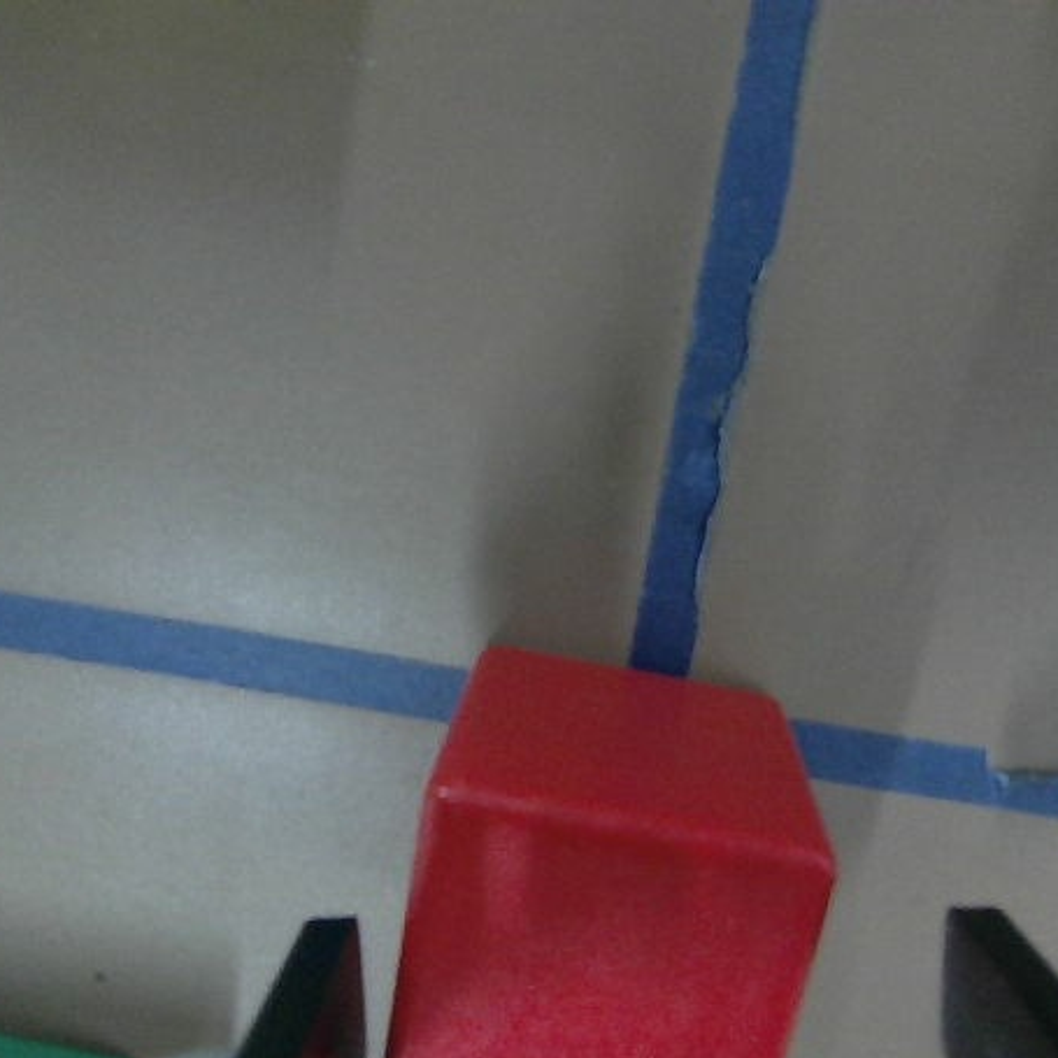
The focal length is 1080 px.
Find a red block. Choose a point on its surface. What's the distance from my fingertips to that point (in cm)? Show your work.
Where the fingertips would meet: pixel (647, 947), depth ≈ 16.0 cm
Red block: pixel (622, 873), depth ≈ 12.6 cm
Forward = object depth - fingertip depth = 12.6 - 16.0 = -3.4 cm
Right of the fingertips ≈ -0.5 cm
Down from the fingertips ≈ -2.1 cm
Straight-line distance = √(forward² + right² + down²) = √((-3.4)² + (-0.5)² + (-2.1)²) = 4.0 cm
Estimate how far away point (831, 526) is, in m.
0.164
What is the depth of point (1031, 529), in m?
0.162
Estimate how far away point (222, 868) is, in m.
0.185
